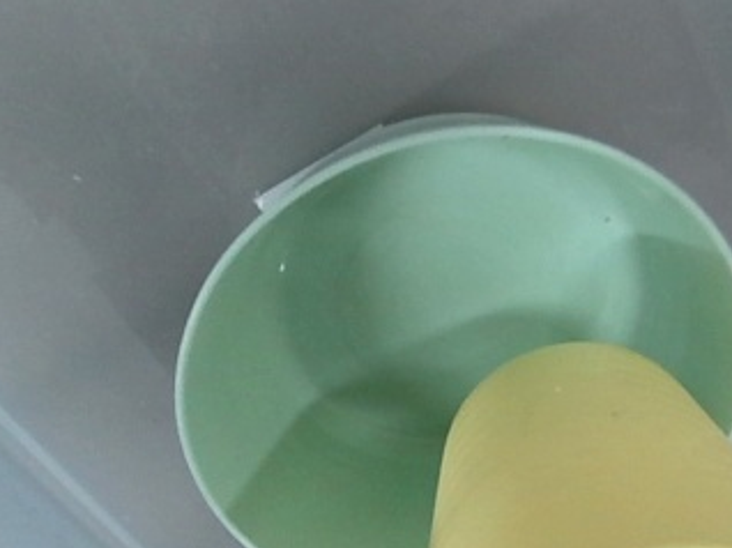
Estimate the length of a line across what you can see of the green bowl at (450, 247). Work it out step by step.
Physical span ≈ 11.8 cm
Opposite edges: (187, 454), (701, 212)
Span in pixels = sqrt((701 - 187)^2 + (454 - 212)^2) = 568 px
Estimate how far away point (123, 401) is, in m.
0.232
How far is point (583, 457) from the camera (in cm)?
14.0
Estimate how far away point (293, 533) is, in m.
0.210
